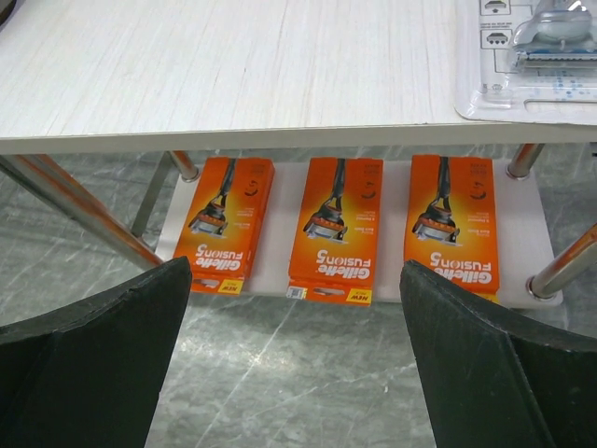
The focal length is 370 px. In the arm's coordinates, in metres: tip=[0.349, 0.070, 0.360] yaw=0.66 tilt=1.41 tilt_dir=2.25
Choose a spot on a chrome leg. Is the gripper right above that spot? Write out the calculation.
Chrome leg: at (579, 257)
Where the gripper would land: (352, 380)
Gap right in the image: about 0.212 m
Gap up in the image: about 0.075 m
Image right, in the arm's axes = (cos(yaw), sin(yaw)) = (cos(0.66), sin(0.66)) = (0.790, 0.613)
Image up, in the arm's axes = (-sin(yaw), cos(yaw)) = (-0.613, 0.790)
Move = gap right * image right + gap up * image up = 0.212 * (0.790, 0.613) + 0.075 * (-0.613, 0.790) = (0.122, 0.189) m
Goal = tip + move = (0.349, 0.070) + (0.122, 0.189) = (0.471, 0.259) m
Distance to move = sqrt(0.122^2 + 0.189^2) = 0.225 m
Lined up (within 0.02 m)? 0.225 >= 0.02, so no
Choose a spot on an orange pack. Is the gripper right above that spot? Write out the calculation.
Orange pack: at (218, 240)
Where the gripper would land: (352, 380)
Gap right in the image: about -0.155 m
Gap up in the image: about 0.159 m
Image right, in the arm's axes = (cos(yaw), sin(yaw)) = (cos(0.66), sin(0.66)) = (0.790, 0.613)
Image up, in the arm's axes = (-sin(yaw), cos(yaw)) = (-0.613, 0.790)
Move = gap right * image right + gap up * image up = -0.155 * (0.790, 0.613) + 0.159 * (-0.613, 0.790) = (-0.220, 0.031) m
Goal = tip + move = (0.349, 0.070) + (-0.220, 0.031) = (0.129, 0.101) m
Distance to move = sqrt((-0.220)^2 + 0.031^2) = 0.222 m
Lined up (within 0.02 m)? 0.222 >= 0.02, so no
